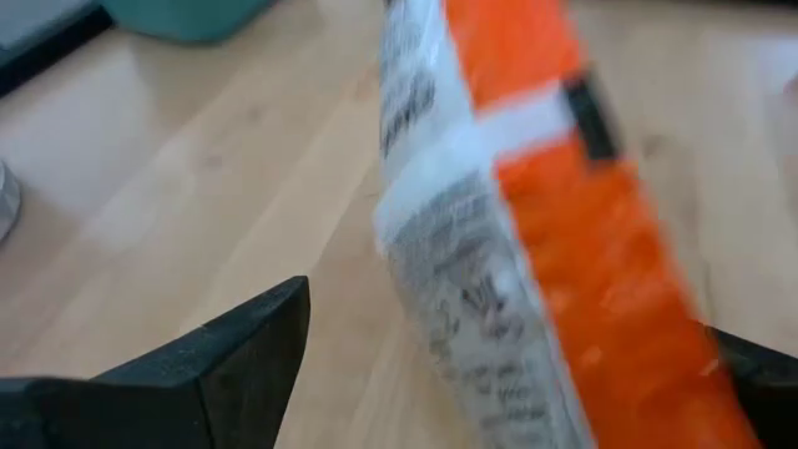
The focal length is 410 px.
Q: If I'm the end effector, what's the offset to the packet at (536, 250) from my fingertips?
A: 9 mm right, 34 mm up and 45 mm back in the hand's frame.
